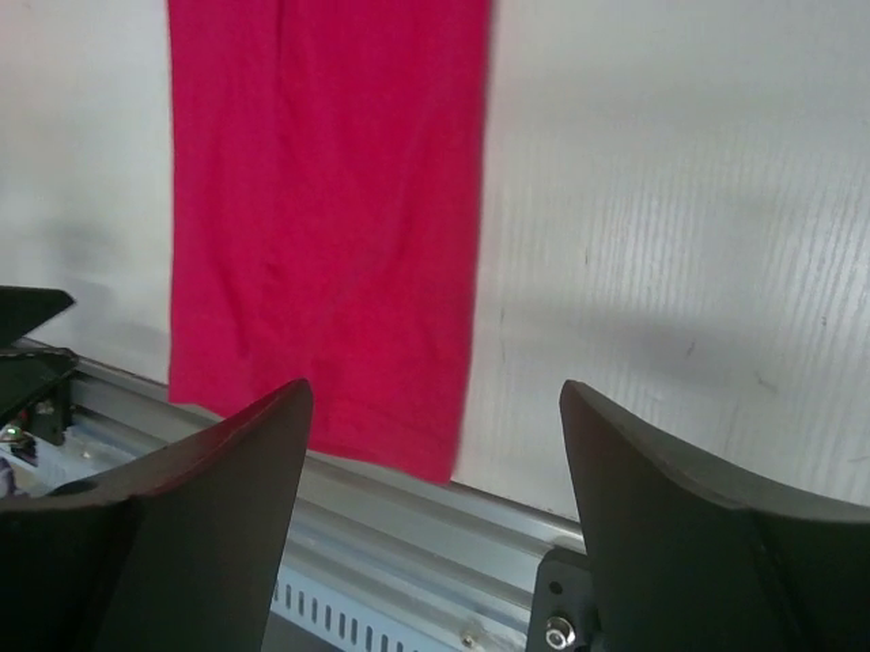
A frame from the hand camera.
Question: Should the jaws be shifted right to match up with the shirt at (x=326, y=218)? Reply YES or NO.
Answer: NO

Question: how far is the shirt at (x=326, y=218) in front of gripper along the direction its pointing
Answer: approximately 151 mm

